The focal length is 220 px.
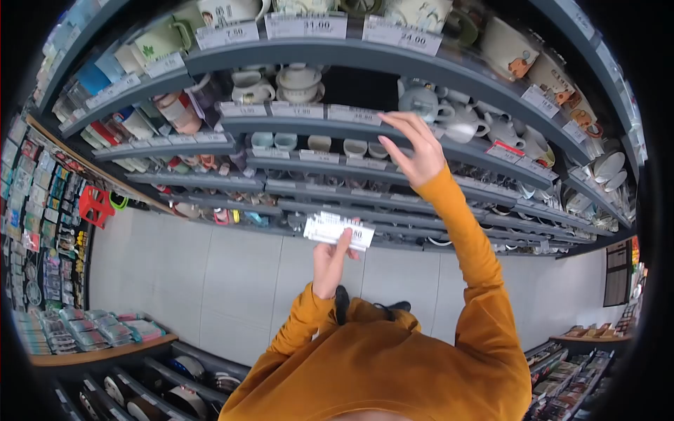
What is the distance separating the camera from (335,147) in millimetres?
530

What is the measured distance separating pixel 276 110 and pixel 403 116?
0.754ft

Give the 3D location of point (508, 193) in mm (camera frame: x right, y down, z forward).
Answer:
(584, -69, 497)

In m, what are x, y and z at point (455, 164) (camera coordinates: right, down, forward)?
(0.369, -0.143, 0.518)

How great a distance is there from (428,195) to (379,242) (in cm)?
111.8

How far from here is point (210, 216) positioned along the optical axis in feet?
4.754

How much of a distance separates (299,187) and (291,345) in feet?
1.694

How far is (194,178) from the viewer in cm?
74.0

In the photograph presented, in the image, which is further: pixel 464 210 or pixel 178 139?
pixel 178 139

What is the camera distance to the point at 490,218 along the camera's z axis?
73.3 centimetres

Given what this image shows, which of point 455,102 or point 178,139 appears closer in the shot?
point 455,102

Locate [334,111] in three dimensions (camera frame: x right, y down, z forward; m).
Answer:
(0.017, -0.187, 0.358)

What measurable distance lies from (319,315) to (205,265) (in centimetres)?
151.5

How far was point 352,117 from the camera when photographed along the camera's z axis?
0.367 metres

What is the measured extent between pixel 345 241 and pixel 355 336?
19.1cm

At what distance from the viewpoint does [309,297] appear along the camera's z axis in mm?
345

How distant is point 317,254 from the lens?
0.352 meters

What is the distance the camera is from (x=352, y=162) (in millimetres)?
530

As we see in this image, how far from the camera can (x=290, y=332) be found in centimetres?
36.6

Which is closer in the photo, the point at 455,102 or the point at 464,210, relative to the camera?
the point at 464,210

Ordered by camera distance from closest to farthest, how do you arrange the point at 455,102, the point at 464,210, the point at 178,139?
the point at 464,210
the point at 455,102
the point at 178,139

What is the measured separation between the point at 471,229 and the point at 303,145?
442 millimetres

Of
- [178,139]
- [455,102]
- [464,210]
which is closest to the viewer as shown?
[464,210]
